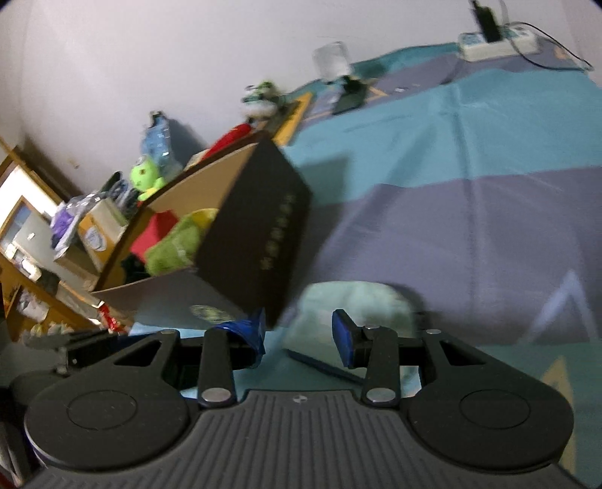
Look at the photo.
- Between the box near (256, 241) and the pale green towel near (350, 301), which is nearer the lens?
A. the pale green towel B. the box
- A
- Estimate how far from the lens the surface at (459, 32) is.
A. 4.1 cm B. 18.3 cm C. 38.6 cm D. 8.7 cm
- C
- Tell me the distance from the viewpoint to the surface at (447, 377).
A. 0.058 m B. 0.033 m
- A
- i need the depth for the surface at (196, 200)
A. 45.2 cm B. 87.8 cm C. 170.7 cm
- A
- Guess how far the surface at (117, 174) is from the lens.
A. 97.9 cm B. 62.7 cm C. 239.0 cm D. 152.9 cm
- A
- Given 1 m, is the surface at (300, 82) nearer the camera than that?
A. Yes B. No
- A
